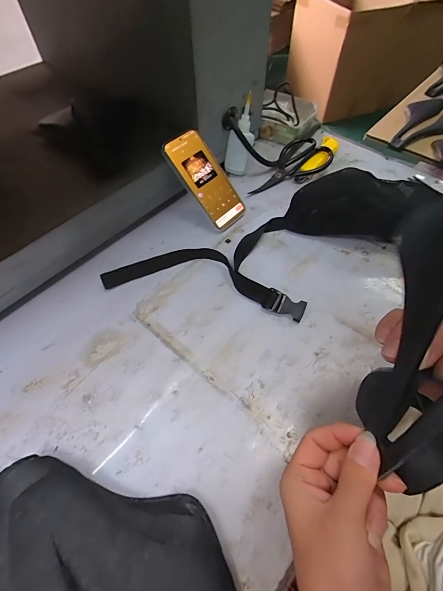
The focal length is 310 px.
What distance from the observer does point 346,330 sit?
0.429 meters

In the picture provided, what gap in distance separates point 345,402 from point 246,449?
0.430 feet

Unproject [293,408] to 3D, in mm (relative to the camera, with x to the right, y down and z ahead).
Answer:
(87, 135, 372)

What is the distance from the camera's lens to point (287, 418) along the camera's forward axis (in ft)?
1.199

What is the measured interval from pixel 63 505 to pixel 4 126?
615 millimetres

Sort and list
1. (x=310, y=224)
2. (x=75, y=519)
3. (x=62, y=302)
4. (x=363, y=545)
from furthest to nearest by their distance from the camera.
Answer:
1. (x=310, y=224)
2. (x=62, y=302)
3. (x=75, y=519)
4. (x=363, y=545)

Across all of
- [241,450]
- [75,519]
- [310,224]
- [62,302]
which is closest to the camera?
[75,519]

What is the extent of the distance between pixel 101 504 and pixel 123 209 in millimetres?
392

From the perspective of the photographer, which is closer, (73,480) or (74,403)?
(73,480)

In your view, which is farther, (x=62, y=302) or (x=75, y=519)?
(x=62, y=302)

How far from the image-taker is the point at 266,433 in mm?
358

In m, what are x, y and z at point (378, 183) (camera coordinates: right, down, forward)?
(0.276, -0.197, 0.548)

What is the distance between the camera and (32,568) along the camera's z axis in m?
0.269

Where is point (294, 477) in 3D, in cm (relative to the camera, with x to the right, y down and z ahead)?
(5.9, 14.8, 25.3)

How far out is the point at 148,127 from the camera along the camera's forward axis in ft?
1.779

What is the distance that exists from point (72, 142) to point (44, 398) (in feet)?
1.302

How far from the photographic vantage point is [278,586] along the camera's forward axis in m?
0.284

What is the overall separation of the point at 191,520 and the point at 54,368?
0.818 feet

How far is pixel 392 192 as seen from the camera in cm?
52.7

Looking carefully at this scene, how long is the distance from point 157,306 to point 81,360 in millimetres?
123

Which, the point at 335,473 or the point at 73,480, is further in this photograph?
the point at 73,480

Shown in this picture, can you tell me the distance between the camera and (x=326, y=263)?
0.492 metres

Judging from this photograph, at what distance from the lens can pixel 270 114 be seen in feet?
2.269
